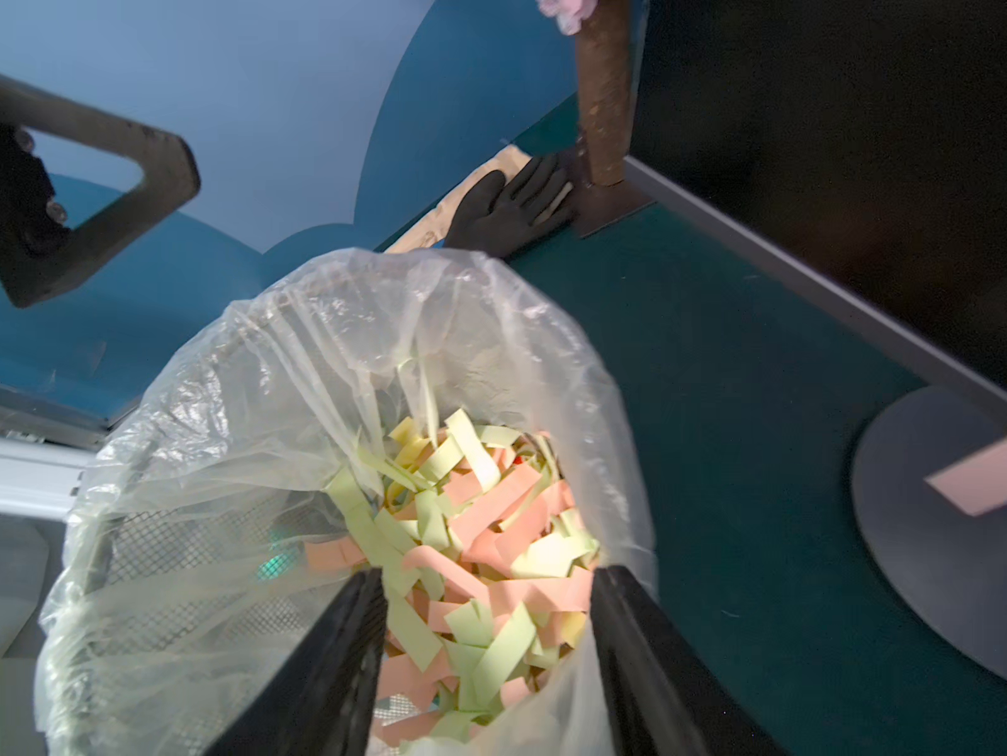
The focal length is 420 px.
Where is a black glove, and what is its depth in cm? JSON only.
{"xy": [494, 227], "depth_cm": 53.9}
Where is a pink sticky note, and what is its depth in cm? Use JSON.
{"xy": [494, 502], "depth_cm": 31.7}
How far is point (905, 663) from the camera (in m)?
0.292
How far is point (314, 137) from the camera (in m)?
0.540
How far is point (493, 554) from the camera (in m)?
0.296
